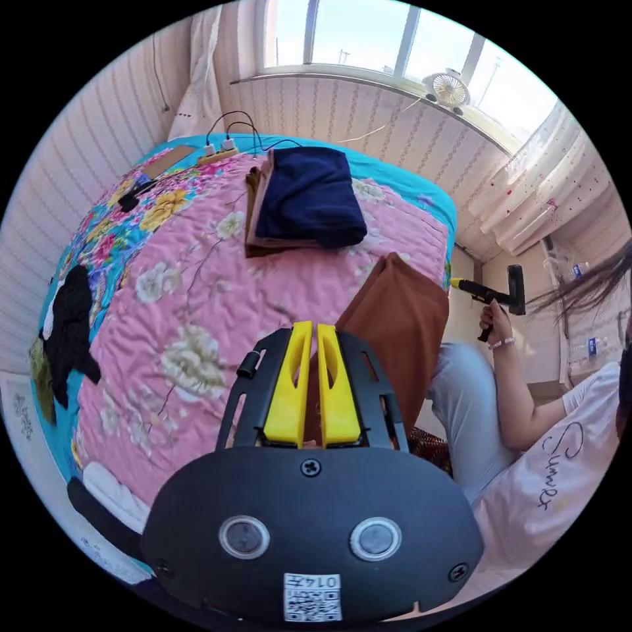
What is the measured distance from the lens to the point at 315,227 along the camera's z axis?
414 mm

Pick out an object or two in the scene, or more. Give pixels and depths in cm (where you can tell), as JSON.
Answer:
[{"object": "bed", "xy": [197, 309], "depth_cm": 37.8}, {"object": "brown long pants", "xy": [397, 323], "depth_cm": 40.0}, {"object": "folded navy garment", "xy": [310, 193], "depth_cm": 43.4}, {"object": "person", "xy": [547, 447]}, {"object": "black garment", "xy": [66, 328]}]

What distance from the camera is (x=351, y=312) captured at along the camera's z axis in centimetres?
41.3

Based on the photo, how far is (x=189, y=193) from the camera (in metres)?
0.548

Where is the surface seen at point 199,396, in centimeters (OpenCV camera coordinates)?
(-24.5, 15.1, 31.9)

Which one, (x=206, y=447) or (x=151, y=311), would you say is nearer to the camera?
(x=206, y=447)

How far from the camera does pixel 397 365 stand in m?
0.380

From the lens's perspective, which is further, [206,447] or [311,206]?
[311,206]

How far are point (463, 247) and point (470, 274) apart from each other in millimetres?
285

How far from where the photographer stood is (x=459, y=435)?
0.340m

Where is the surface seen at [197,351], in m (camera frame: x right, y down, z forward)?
(-0.263, 0.061, 0.349)

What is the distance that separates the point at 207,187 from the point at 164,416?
814 mm

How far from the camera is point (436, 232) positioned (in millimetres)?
548

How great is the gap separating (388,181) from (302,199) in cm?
43.8

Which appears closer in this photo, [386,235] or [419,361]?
[419,361]

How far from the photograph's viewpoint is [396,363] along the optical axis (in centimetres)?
38.0

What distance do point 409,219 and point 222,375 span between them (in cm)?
72.7

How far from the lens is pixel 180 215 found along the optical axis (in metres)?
0.480
